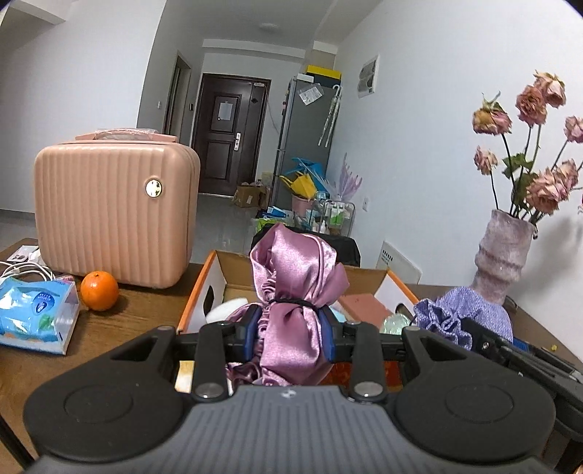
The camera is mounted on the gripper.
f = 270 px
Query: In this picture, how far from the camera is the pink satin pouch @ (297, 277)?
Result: Approximately 14.0 centimeters.
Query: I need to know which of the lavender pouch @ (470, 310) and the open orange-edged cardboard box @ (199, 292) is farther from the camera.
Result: The open orange-edged cardboard box.
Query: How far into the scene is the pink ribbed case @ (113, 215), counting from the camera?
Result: Approximately 35.0 centimeters.
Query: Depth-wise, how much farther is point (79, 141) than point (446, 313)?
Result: Approximately 17.9 centimeters.
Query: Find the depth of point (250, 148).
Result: Approximately 443.9 centimeters.
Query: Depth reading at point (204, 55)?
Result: Approximately 361.4 centimeters.
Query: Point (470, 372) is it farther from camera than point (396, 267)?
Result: Nope.
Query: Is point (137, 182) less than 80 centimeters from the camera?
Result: Yep.
